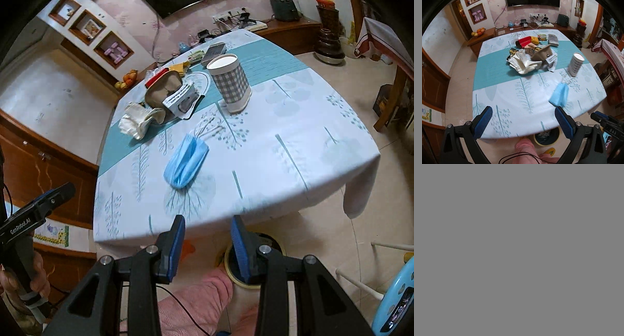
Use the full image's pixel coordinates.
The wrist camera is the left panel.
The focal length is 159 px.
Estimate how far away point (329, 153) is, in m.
0.164
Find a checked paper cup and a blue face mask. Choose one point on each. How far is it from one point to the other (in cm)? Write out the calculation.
Checked paper cup: pixel (231, 82), depth ≈ 21.1 cm
Blue face mask: pixel (186, 161), depth ≈ 24.4 cm
Gap in the image plane ≈ 14.0 cm
Depth gap = 24.4 - 21.1 = 3.3 cm
Distance = √(gap in the image plane² + depth gap²) = √(14.0² + 3.3²) = 14.4 cm
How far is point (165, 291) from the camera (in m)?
0.861
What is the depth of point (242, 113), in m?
0.252
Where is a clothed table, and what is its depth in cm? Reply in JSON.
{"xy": [297, 144], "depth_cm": 19.0}
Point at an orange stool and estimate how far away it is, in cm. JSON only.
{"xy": [188, 248], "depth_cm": 85.8}
